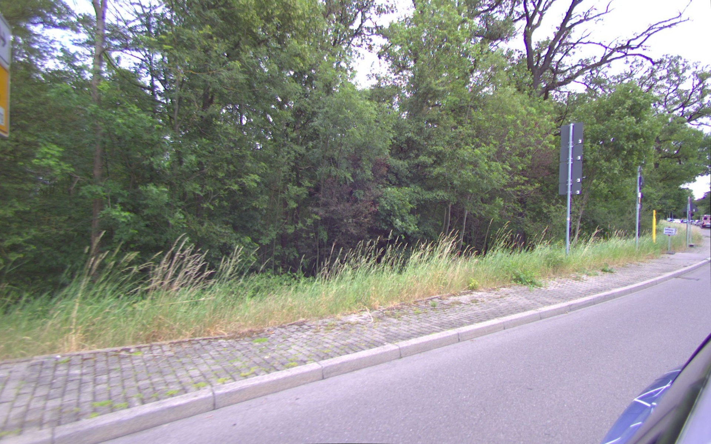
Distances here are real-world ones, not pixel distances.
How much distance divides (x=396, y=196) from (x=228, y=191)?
5.56m

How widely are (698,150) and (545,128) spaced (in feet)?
121

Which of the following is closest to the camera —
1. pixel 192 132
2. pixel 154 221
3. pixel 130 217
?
pixel 130 217

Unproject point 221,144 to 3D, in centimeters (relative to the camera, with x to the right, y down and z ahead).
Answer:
(-337, -184, 957)

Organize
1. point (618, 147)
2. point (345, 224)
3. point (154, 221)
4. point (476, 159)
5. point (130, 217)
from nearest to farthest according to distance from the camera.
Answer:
point (130, 217) → point (154, 221) → point (345, 224) → point (476, 159) → point (618, 147)

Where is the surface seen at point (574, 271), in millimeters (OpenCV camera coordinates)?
(5979, 1370, 9820)

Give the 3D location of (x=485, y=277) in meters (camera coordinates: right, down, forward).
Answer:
(2.72, 1.16, 7.43)

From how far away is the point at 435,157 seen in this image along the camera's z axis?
47.8 feet

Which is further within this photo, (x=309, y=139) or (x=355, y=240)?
(x=309, y=139)

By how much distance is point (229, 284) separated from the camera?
34.4 ft

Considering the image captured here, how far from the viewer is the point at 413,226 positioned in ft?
44.3

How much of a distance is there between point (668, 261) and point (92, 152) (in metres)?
18.3

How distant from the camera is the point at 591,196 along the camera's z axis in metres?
20.9

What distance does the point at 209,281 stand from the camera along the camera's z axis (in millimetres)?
10163

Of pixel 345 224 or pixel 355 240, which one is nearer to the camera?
pixel 345 224

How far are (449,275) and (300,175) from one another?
9142mm

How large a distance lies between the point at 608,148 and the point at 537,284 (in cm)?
1484

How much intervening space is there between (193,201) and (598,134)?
19.8m

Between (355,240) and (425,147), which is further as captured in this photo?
(425,147)

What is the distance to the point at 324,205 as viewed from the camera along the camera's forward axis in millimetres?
13076

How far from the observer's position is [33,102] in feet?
25.4

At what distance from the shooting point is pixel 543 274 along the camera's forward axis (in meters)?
9.12

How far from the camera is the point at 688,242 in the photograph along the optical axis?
2004 cm
